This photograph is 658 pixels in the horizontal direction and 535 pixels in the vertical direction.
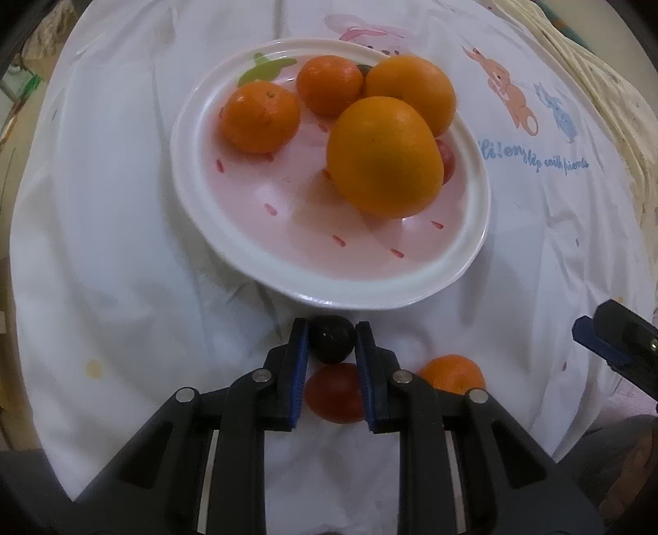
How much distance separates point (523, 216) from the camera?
6.18 inches

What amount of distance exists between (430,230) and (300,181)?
0.08 m

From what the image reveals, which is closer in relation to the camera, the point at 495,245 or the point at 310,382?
the point at 310,382

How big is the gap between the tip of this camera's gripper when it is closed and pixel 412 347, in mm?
49

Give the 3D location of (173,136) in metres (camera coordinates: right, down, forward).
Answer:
(-0.081, -0.066, 0.100)

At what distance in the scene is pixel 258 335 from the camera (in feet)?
0.38

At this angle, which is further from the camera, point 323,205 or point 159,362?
point 323,205

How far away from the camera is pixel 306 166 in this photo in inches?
5.55

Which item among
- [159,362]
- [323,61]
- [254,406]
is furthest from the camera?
[323,61]

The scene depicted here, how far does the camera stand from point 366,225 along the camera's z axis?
14.1cm

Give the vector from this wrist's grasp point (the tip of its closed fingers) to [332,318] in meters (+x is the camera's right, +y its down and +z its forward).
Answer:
(0.001, -0.009, -0.012)

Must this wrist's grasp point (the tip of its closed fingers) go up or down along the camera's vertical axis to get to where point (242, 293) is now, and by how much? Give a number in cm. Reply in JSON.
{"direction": "up", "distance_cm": 2.1}

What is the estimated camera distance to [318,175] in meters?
0.14

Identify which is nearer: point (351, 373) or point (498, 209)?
point (351, 373)

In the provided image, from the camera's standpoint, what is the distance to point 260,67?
0.13 metres

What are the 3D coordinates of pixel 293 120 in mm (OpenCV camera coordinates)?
(-19, -76, 118)

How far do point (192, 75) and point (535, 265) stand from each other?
292 millimetres

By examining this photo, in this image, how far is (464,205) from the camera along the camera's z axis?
0.14 metres

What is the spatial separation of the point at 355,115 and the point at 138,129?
0.426 ft

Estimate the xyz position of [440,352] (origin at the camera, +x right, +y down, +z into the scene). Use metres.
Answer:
(0.067, 0.053, 0.138)

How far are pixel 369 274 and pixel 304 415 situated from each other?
3.16 inches

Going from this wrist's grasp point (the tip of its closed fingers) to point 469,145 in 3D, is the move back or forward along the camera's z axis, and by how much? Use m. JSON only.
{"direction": "forward", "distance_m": 0.021}

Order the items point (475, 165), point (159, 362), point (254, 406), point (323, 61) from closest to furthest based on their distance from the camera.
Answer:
point (254, 406)
point (159, 362)
point (323, 61)
point (475, 165)

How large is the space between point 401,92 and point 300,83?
2.45 inches

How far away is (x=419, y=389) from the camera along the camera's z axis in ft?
0.23

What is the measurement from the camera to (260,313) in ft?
0.39

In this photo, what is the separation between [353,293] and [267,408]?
6.0cm
